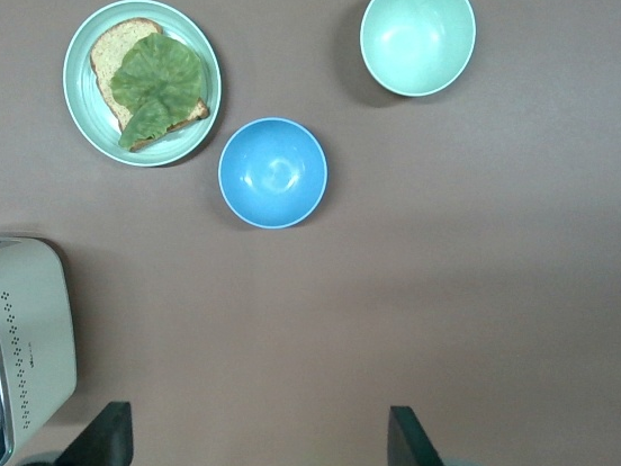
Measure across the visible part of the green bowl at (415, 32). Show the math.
Physical size: about 13.5 cm
Edge pixels: (360, 43), (474, 43)
Size in the image = 474 - 360 = 114 px
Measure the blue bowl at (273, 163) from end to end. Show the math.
Physical size: about 13.5 cm
Edge pixels: (272, 117), (272, 227)
Size in the image = 227 - 117 = 110 px
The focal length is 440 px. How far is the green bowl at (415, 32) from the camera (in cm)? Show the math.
Distance = focal length * physical size / size in the image = 440 * 13.5 / 114 = 52.1 cm
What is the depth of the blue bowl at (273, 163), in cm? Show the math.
Distance = focal length * physical size / size in the image = 440 * 13.5 / 110 = 54.0 cm
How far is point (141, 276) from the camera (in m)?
0.624
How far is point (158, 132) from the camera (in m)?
0.544
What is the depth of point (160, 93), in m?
0.541
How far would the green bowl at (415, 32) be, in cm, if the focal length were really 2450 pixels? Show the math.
Distance = focal length * physical size / size in the image = 2450 * 13.5 / 114 = 290.1 cm
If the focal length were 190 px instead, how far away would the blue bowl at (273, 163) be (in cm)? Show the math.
Distance = focal length * physical size / size in the image = 190 * 13.5 / 110 = 23.3 cm
